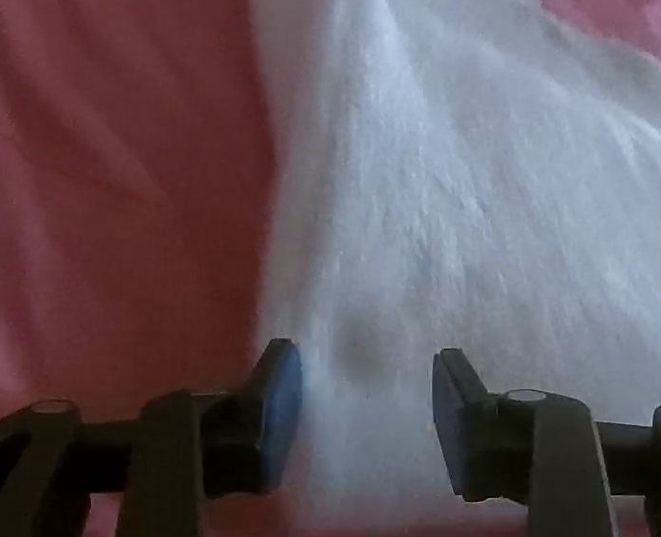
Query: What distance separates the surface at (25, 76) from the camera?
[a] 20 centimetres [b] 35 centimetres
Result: [a]
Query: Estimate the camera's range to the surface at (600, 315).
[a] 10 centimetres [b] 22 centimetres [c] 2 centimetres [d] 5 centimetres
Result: [b]
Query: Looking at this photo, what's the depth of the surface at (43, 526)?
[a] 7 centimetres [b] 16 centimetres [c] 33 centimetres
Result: [a]
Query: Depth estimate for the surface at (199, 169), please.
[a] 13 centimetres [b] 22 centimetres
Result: [b]
